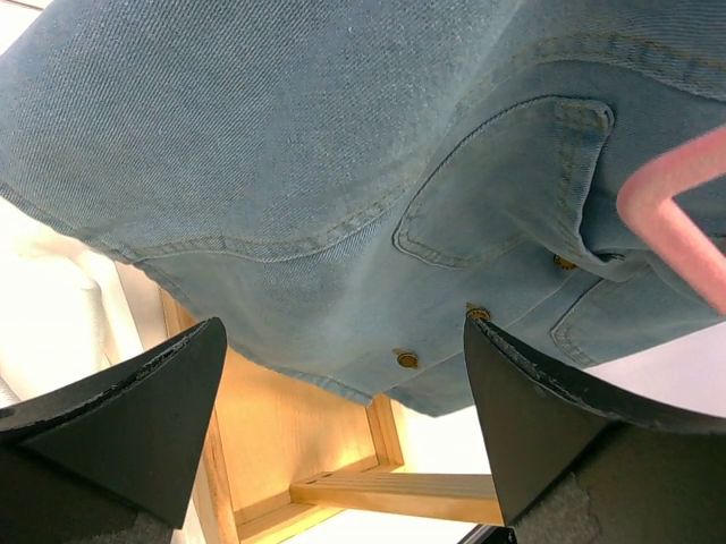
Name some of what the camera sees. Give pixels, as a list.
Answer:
- denim [285, 149]

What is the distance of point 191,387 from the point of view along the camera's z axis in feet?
0.392

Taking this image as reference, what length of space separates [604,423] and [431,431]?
1.964 ft

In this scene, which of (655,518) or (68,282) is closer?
(655,518)

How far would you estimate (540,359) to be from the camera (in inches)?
4.08

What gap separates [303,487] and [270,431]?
0.216ft

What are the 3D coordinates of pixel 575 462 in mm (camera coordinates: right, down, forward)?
(36, 31, 74)

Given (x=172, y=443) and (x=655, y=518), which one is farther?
(x=172, y=443)

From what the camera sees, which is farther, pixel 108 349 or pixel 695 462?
pixel 108 349

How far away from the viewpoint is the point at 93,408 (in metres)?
0.078

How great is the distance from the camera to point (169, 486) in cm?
10.6

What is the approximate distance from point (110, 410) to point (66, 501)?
0.63 inches

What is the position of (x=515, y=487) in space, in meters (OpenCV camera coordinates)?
(0.036, 0.049, 0.103)

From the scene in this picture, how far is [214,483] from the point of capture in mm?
380

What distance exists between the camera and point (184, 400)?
0.378 ft

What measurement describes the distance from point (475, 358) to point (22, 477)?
112mm

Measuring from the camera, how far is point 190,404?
119 millimetres

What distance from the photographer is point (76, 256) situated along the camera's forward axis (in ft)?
0.833
